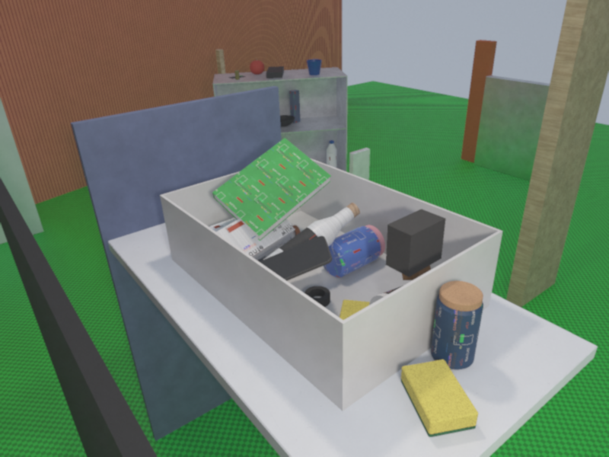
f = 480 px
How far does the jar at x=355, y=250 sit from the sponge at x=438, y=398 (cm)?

38.9

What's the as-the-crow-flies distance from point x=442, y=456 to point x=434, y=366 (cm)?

14.3

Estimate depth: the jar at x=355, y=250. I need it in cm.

102.8

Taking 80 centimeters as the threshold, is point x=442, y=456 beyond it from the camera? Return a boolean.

false

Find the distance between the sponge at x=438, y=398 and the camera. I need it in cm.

71.1

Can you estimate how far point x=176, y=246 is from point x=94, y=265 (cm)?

174.4

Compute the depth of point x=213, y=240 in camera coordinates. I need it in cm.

91.8

